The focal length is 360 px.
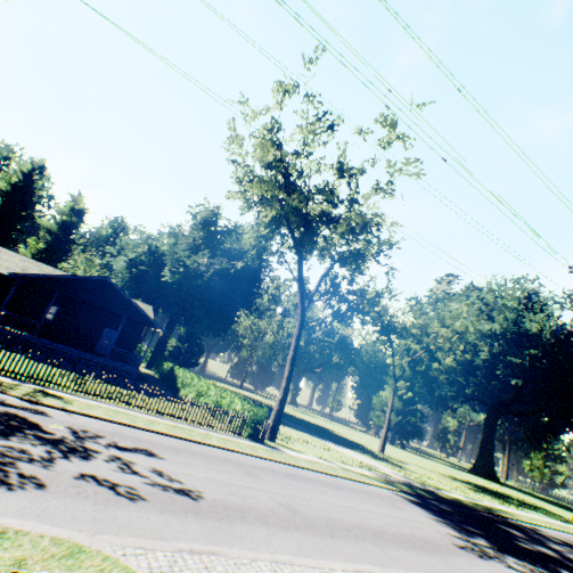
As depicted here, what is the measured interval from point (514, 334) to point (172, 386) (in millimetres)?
53035

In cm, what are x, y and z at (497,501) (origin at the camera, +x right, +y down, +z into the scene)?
(1975, 2009, 3567)

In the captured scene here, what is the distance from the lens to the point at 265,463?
17.1 meters

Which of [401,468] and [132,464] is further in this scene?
[401,468]

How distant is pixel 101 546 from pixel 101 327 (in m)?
29.0

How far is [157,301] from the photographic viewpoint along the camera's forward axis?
46352mm

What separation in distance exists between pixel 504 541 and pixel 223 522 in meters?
16.7

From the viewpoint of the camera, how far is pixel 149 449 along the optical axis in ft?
41.7

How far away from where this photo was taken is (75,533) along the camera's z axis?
634 cm

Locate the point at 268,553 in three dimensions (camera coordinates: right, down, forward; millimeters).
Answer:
(-395, 5696, 8169)

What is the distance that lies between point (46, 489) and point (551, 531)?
35.5 meters

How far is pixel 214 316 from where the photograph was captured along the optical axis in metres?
44.6

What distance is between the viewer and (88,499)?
7.66m

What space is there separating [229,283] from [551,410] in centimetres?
6392

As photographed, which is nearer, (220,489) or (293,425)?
(220,489)

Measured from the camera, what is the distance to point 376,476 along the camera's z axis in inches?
947

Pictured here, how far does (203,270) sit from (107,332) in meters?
13.3

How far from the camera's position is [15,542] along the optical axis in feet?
17.8

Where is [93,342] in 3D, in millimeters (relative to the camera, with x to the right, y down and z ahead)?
(-16696, 4782, 31748)

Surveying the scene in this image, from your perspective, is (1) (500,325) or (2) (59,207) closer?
(1) (500,325)

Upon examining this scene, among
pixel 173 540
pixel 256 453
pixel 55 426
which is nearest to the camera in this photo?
pixel 173 540

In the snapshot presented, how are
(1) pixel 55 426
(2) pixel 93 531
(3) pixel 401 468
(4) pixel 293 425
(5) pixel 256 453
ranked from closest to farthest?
(2) pixel 93 531, (1) pixel 55 426, (5) pixel 256 453, (3) pixel 401 468, (4) pixel 293 425

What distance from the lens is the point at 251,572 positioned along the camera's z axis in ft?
23.3
